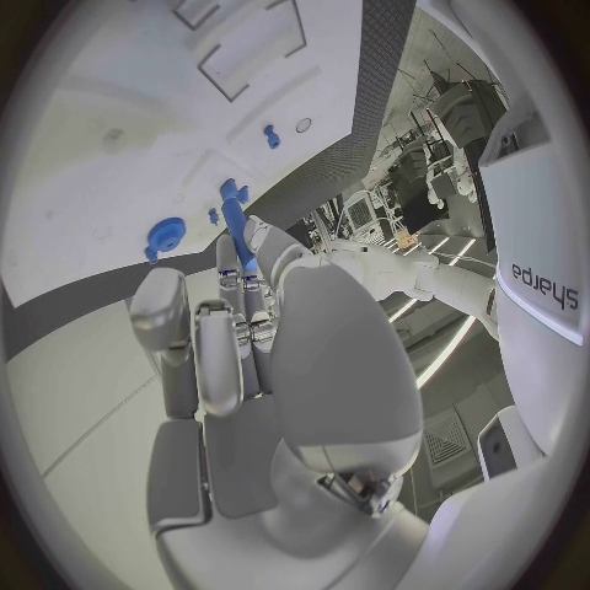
What is the depth value of the gear seen at column 164, row 235? In inches, please. Round it.
around 8 inches
Find out if the point at column 414, row 151 is farther than 120 inches from the camera
no
whether the point at column 398, row 140 is farther from the viewer than the point at column 348, row 173
yes
Determine whether the point at column 360, row 263 is positioned at a distance of less than 9 inches from the camera.
no
Depth of the point at column 191, row 226 minus depth of the point at column 273, row 108? In inches, please. Round it.
around 5 inches
Depth reading at the point at column 154, row 173? In inches, please. Round it.
around 5 inches
